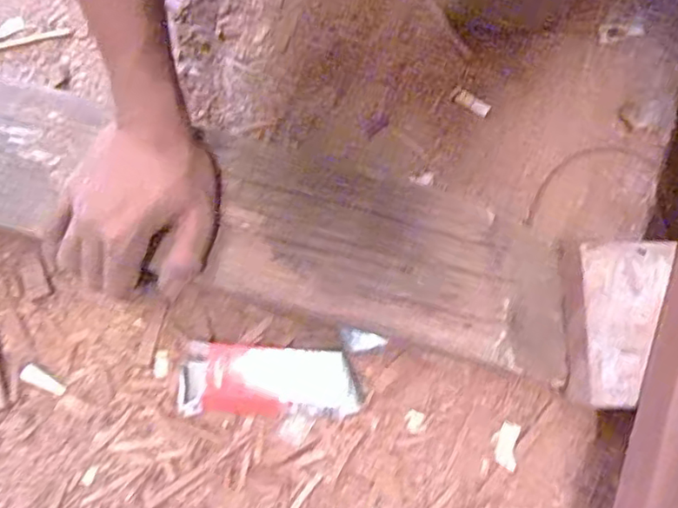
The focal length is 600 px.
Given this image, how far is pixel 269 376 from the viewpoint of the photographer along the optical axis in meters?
0.455

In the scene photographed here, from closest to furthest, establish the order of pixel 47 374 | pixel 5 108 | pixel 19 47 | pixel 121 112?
1. pixel 121 112
2. pixel 5 108
3. pixel 47 374
4. pixel 19 47

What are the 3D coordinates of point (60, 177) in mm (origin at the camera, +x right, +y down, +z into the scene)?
(-196, -54, 427)

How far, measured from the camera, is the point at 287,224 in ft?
1.383

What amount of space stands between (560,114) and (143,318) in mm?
384

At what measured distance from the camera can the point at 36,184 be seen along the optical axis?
42.9cm

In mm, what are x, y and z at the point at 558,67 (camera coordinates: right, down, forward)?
(187, -159, 510)

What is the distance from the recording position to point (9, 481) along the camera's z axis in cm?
47.3

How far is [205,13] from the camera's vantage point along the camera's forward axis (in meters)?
0.521

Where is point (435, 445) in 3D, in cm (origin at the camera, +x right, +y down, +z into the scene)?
(7.4, 14.7, 46.4)

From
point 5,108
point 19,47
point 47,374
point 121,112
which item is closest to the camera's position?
point 121,112

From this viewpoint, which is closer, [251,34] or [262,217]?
[262,217]

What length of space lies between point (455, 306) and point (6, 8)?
1.582ft

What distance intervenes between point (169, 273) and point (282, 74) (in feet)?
0.706

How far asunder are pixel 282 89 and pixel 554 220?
251mm

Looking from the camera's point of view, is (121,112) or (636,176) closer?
(121,112)

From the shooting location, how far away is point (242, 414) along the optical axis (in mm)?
475

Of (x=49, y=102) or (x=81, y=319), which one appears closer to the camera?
(x=49, y=102)

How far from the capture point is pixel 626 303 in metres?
0.403

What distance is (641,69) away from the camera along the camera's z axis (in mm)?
501

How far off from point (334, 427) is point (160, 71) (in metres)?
0.285

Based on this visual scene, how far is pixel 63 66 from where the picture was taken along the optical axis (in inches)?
20.91

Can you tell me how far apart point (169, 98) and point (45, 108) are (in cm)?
13.0
